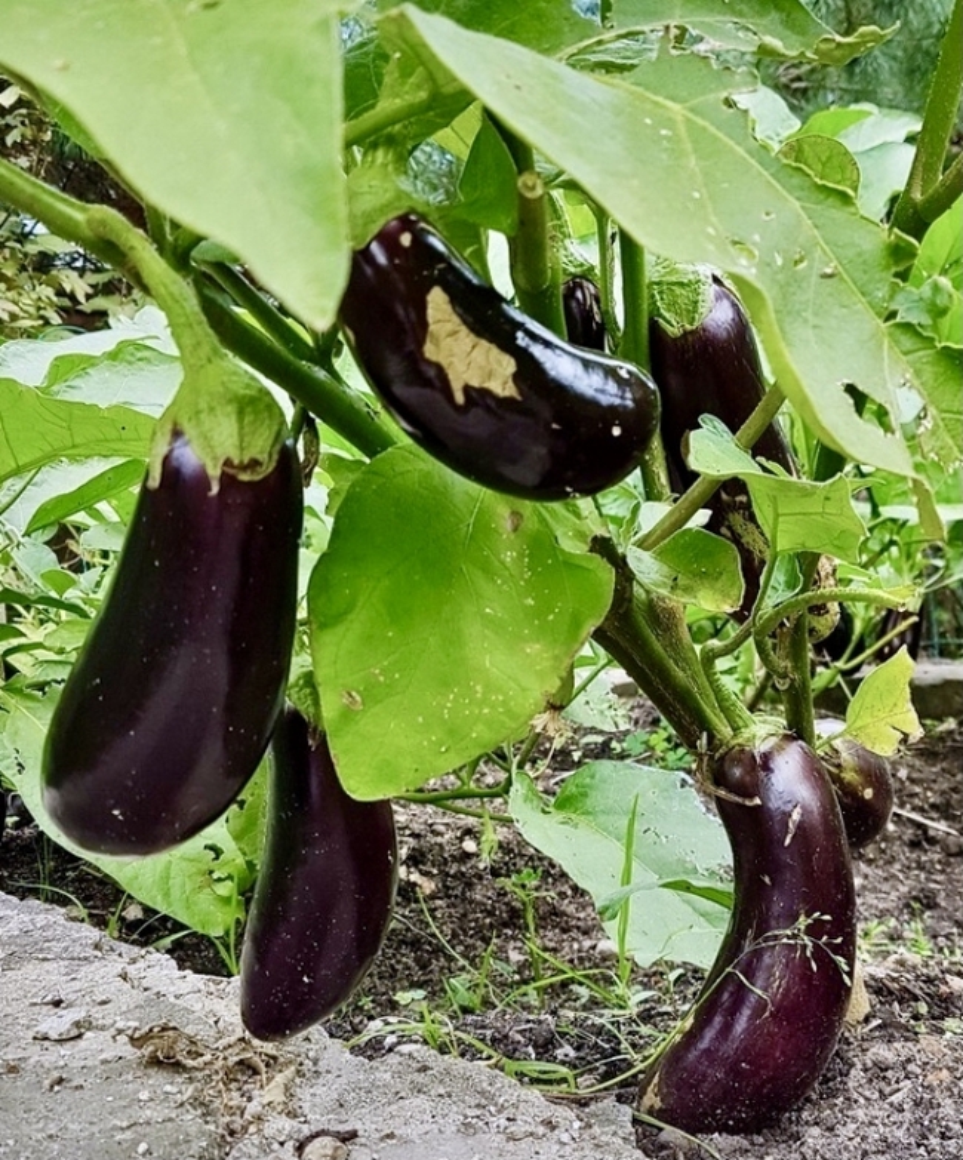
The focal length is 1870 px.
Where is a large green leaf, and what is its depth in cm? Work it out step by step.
Pixel: (723, 221)
Opposite edges: (408, 8), (959, 425)
Span in pixels = √((959 − 408)² + (425 − 8)²) = 691 px
Real span ≈ 23.7 cm
Distance = focal length × real span ÷ span in pixels = 1870 × 23.7 ÷ 691 = 64.1 cm
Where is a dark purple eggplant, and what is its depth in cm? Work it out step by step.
Pixel: (180, 660)
Opposite edges: (108, 852), (286, 443)
Span in pixels = √((286 − 108)² + (852 − 443)²) = 446 px
Real span ≈ 17.1 cm
Distance = focal length × real span ÷ span in pixels = 1870 × 17.1 ÷ 446 = 71.7 cm
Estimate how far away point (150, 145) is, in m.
0.530
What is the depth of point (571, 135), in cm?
59.4
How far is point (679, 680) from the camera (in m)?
0.991
